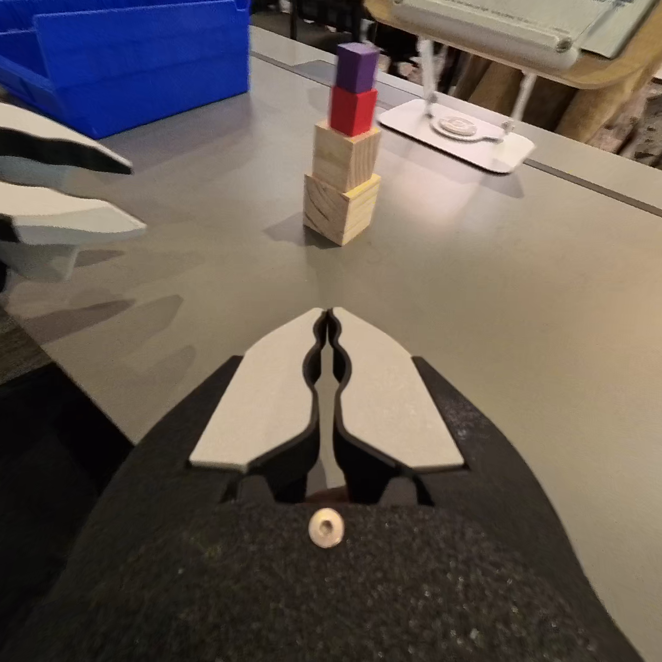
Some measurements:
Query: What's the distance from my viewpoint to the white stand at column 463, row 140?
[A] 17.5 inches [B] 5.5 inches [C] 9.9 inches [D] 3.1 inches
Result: [A] 17.5 inches
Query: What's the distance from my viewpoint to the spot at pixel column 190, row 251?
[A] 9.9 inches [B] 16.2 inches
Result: [A] 9.9 inches
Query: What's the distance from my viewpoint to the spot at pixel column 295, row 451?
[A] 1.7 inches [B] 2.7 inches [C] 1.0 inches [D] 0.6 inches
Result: [B] 2.7 inches
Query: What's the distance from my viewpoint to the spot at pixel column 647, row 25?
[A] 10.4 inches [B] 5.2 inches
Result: [A] 10.4 inches
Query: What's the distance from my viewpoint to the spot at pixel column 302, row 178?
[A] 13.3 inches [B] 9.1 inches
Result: [A] 13.3 inches
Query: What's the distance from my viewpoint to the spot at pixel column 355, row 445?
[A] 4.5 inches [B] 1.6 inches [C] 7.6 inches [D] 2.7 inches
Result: [D] 2.7 inches
